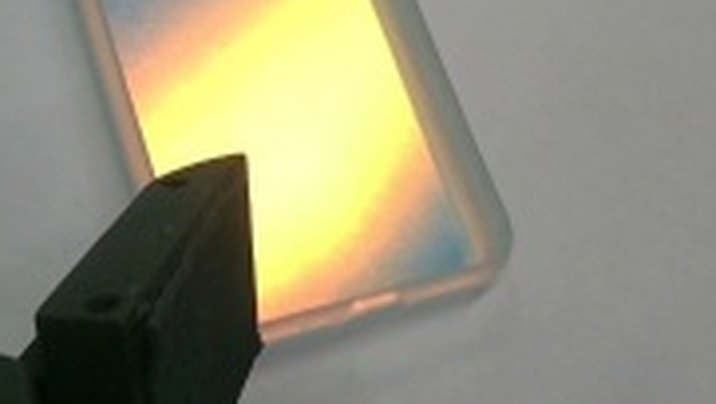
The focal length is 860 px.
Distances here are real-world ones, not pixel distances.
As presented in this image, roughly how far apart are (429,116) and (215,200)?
4.43 inches

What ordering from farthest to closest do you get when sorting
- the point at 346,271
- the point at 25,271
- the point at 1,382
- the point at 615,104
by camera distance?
1. the point at 615,104
2. the point at 346,271
3. the point at 25,271
4. the point at 1,382

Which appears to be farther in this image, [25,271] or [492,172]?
[492,172]

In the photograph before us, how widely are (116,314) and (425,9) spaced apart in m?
0.16

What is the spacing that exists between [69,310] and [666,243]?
17.2 centimetres

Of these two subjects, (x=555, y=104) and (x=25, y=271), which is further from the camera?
(x=555, y=104)

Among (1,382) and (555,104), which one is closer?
(1,382)

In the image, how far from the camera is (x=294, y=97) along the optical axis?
0.625 feet

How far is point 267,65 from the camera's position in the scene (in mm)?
191

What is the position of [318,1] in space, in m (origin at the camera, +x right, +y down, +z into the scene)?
(-0.009, -0.047, 0.203)

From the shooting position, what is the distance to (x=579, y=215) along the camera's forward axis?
205mm

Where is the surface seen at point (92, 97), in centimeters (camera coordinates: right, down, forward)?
(-5.2, -2.1, 17.4)

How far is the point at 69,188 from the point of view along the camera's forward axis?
0.541ft

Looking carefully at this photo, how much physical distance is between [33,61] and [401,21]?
8.4cm

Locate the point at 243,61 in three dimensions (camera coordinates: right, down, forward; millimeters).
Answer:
(-24, -31, 190)

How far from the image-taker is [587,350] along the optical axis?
191 mm

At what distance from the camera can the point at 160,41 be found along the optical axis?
0.18m

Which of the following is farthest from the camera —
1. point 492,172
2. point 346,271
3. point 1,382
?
point 492,172

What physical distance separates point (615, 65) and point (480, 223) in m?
0.07

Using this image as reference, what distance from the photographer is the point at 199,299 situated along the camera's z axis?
8.6cm

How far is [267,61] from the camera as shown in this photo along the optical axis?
0.19 metres

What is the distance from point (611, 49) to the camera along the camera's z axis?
233 mm
